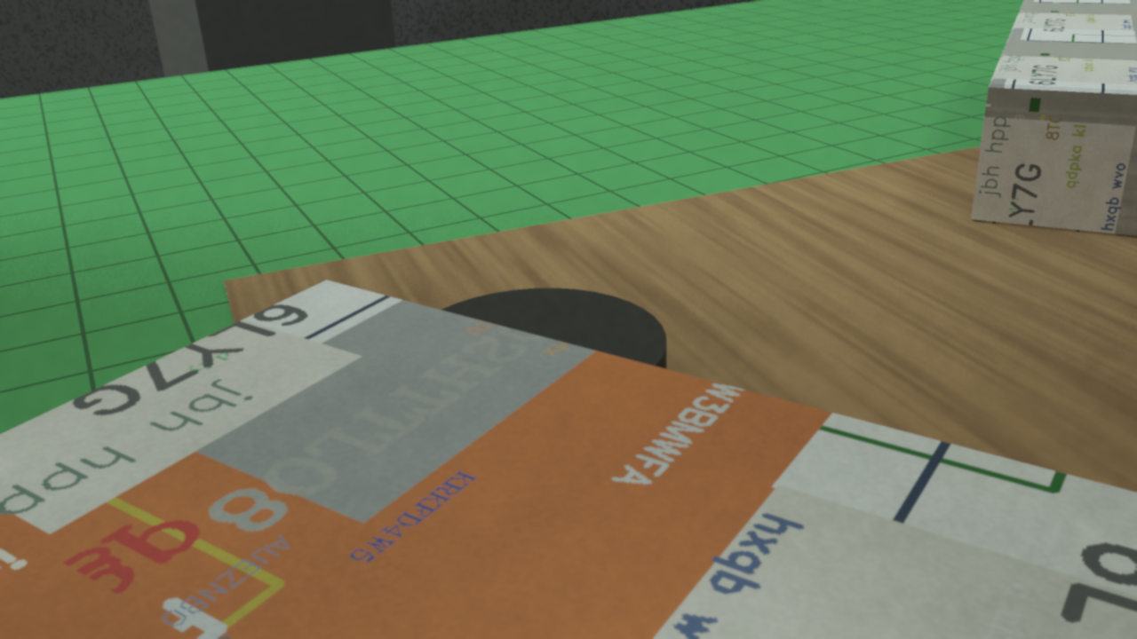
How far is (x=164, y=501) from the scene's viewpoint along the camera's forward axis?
0.365 feet

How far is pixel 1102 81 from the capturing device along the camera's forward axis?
0.26 m

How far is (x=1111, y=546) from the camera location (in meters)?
0.10

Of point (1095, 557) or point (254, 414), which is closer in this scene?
point (1095, 557)

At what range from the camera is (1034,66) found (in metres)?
0.27

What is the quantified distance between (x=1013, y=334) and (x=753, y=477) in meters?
0.13

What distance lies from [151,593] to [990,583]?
7.9 centimetres

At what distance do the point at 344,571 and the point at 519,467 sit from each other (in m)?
0.02

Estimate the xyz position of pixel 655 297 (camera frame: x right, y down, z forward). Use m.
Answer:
(0.020, -0.005, 0.238)

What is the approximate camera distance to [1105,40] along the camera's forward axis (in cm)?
30.1

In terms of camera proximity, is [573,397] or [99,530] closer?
[99,530]

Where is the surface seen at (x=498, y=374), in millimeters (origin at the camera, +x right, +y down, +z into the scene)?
(-9, 7, 134)

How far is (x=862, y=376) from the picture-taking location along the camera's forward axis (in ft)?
0.66

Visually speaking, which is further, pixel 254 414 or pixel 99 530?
pixel 254 414

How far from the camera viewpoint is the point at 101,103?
0.46m

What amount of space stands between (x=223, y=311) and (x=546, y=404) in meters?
0.14

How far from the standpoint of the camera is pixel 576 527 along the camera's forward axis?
10.4 cm

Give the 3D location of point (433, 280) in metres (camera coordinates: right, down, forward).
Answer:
(-0.034, -0.010, 0.253)

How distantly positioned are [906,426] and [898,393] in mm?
12

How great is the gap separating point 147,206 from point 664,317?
0.18 metres

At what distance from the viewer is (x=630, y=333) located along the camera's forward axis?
194 mm
